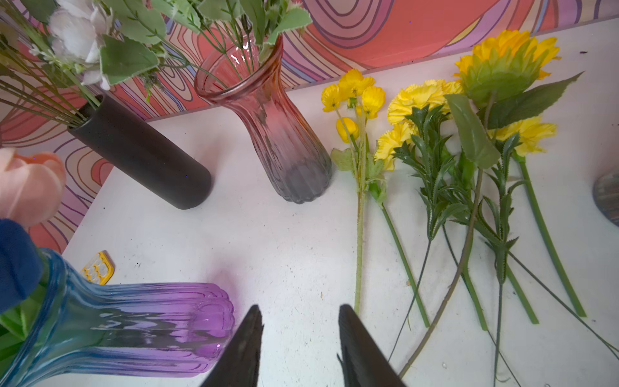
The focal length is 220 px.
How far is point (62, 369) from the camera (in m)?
0.161
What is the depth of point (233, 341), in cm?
7.2
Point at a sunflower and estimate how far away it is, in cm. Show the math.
Location: (502, 57)
Endpoints: (496, 37), (522, 91)
Size in pixels = √((522 - 496)² + (91 - 37)²) = 60 px
Physical size ≈ 6.4 cm
Depth = focal length × physical size / size in pixels = 220 × 6.4 / 60 = 23.5 cm
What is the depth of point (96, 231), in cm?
54.3
